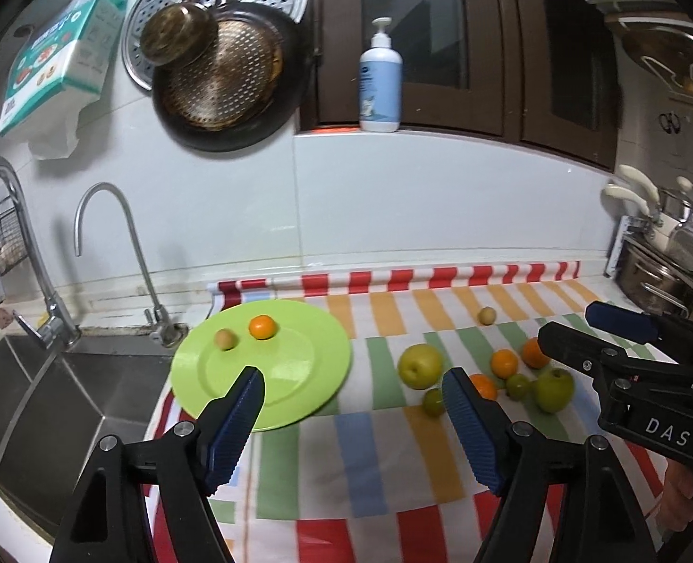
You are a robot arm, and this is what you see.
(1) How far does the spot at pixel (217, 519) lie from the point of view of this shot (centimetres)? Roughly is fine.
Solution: The spot at pixel (217, 519) lies at roughly 16 centimetres from the camera.
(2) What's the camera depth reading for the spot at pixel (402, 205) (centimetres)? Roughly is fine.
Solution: The spot at pixel (402, 205) lies at roughly 43 centimetres from the camera.
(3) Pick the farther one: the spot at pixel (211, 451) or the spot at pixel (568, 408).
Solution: In this photo, of the spot at pixel (211, 451) and the spot at pixel (568, 408), the more distant one is the spot at pixel (568, 408).
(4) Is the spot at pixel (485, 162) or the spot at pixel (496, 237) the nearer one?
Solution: Weighing the spot at pixel (485, 162) against the spot at pixel (496, 237) for camera distance, the nearer is the spot at pixel (485, 162).
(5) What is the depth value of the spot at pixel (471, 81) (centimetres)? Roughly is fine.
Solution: The distance from the camera to the spot at pixel (471, 81) is 39 centimetres.
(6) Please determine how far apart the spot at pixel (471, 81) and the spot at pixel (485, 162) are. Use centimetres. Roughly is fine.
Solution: Measured in 3D, the distance from the spot at pixel (471, 81) to the spot at pixel (485, 162) is 17 centimetres.
